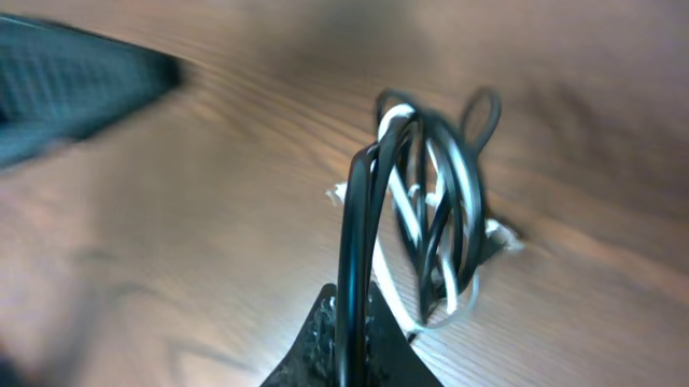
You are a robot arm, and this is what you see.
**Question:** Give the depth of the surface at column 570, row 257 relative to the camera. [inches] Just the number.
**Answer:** 8.6

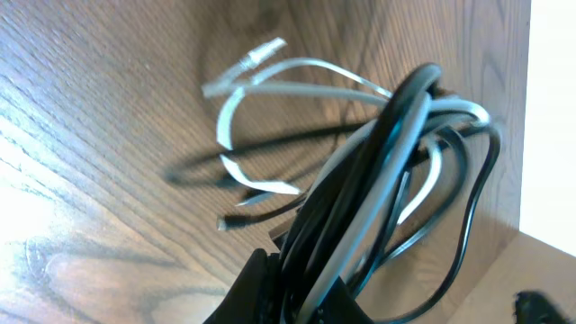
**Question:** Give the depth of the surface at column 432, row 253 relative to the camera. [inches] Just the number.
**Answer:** 21.8

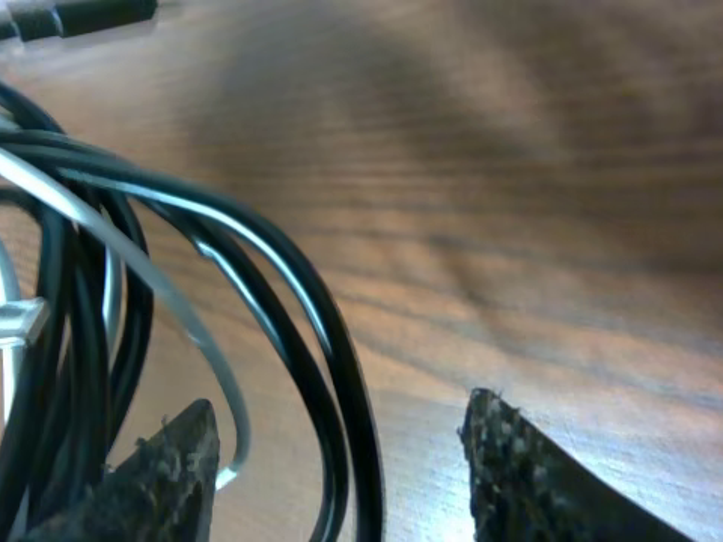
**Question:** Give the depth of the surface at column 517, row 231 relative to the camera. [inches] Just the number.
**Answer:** 6.7

